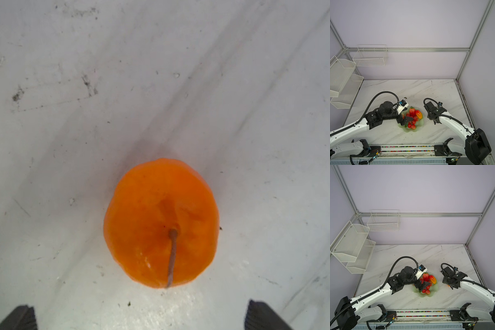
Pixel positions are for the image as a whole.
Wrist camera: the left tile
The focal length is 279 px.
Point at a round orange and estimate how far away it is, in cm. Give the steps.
Position in the image: (161, 222)
Edge pixels: (106, 242), (216, 206)
Apparent size = √((216 − 106)² + (242 − 206)²) = 116 px
Actual size ≈ 5.7 cm
Depth = focal length × actual size / apparent size = 279 × 5.7 / 116 = 13.7 cm
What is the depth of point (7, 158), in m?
0.169
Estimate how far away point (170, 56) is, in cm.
17.2
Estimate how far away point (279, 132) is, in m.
0.173
